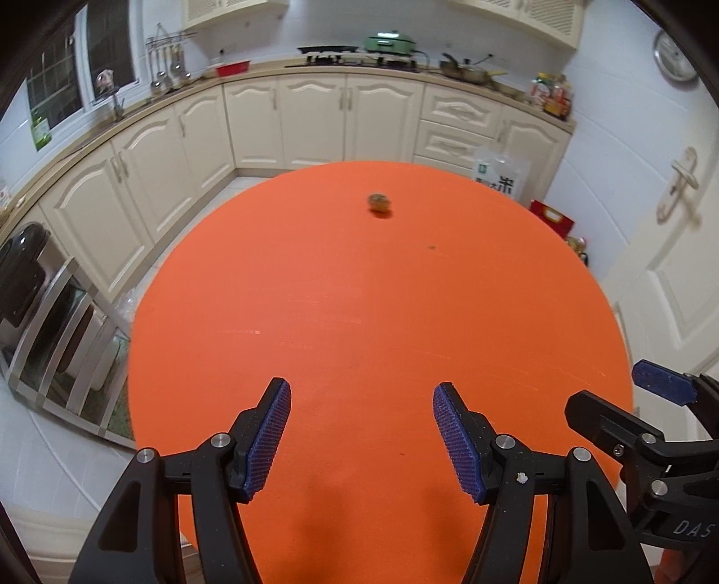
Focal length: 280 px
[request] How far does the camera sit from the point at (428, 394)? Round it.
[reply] 27 centimetres
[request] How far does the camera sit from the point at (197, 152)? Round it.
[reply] 137 centimetres
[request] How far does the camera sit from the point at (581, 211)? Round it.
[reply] 100 centimetres
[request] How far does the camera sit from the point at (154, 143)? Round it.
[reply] 100 centimetres
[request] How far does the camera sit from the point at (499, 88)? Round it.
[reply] 121 centimetres
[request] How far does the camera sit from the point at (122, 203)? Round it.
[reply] 98 centimetres
